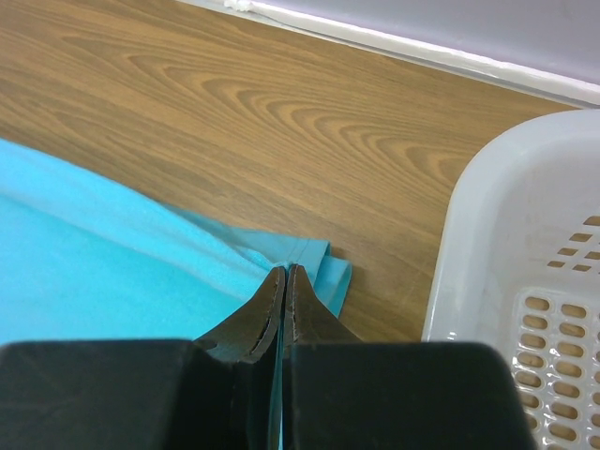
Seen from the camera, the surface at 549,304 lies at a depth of 18.6 centimetres.
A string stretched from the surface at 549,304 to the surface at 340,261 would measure 11.0 centimetres.
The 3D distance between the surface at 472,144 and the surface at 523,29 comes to 7.2 centimetres.
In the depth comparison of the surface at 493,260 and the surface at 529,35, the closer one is the surface at 493,260.
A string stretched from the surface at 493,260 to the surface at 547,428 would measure 11.9 centimetres.
